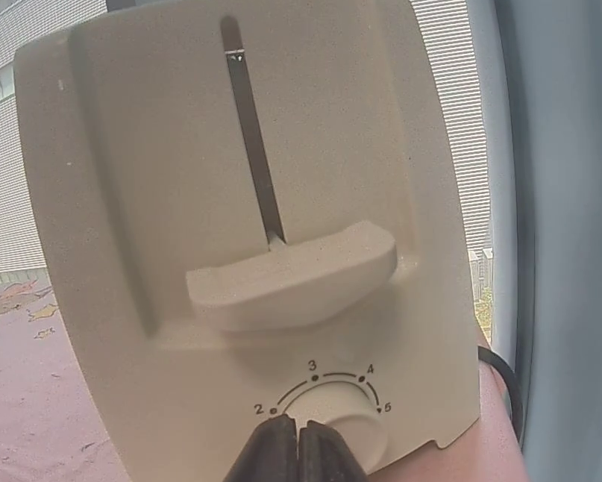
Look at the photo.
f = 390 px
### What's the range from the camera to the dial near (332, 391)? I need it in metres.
0.096 m

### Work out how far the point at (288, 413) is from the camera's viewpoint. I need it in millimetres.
94 mm

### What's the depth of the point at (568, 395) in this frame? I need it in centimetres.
43.2 cm

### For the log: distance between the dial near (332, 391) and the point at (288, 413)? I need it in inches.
0.5 in

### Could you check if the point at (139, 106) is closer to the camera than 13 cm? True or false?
True

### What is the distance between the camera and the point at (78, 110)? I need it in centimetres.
7.4 cm

